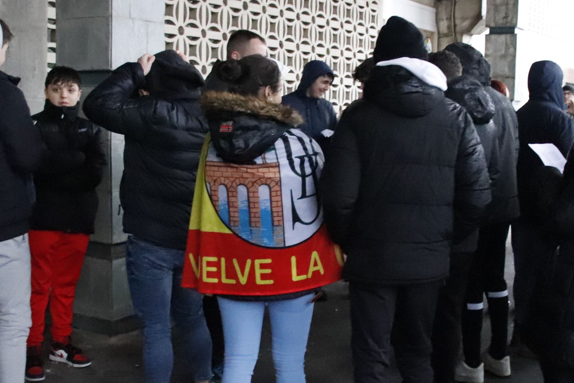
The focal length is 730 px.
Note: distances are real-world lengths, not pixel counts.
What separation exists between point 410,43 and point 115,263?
2680 millimetres

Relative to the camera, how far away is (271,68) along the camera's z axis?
276cm

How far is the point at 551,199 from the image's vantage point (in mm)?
2859

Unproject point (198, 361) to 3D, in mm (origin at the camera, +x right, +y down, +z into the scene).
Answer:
(-424, 814, 3518)

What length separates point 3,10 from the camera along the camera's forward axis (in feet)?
16.9

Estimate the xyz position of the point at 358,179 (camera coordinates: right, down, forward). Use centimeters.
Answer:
(26, -4, 267)

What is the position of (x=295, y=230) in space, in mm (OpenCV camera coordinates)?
(32, 145, 2745)

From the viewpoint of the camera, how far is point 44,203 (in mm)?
4063

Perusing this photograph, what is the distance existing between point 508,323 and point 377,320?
8.17 feet

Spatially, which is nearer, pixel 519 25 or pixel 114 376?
pixel 114 376

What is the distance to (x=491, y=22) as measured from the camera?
8417 mm

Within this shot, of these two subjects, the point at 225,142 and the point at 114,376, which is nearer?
the point at 225,142

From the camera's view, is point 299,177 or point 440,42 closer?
point 299,177

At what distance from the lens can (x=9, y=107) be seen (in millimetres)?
3034

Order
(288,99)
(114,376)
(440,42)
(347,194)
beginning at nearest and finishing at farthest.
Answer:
(347,194) < (114,376) < (288,99) < (440,42)

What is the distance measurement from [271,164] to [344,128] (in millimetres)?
298

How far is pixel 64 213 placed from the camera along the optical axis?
4082mm

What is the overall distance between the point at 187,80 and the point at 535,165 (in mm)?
1947

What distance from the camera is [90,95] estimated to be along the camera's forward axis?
10.6ft

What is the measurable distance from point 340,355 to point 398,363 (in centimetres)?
166

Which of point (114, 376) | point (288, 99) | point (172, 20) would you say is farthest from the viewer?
point (172, 20)

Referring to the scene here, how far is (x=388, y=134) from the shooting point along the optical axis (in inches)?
104

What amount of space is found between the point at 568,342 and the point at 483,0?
8.20m
